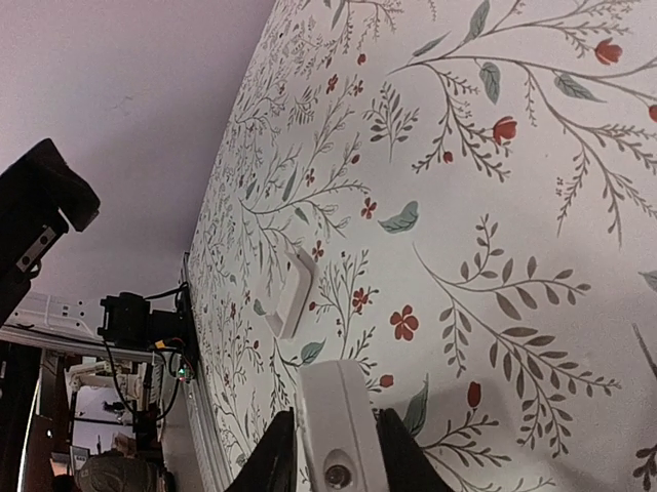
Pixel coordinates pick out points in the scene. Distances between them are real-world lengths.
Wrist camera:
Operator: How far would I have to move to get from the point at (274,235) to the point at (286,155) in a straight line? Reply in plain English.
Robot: Measured in 3D, the distance from the point at (274,235) to the point at (286,155) is 7.4 centimeters.
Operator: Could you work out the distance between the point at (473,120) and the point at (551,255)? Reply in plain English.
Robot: The 3D distance between the point at (473,120) and the point at (551,255) comes to 6.9 centimeters.
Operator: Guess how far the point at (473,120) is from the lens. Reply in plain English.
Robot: Looking through the camera, the point at (473,120) is about 13.6 centimeters away.
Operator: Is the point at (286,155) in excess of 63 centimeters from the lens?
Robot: No
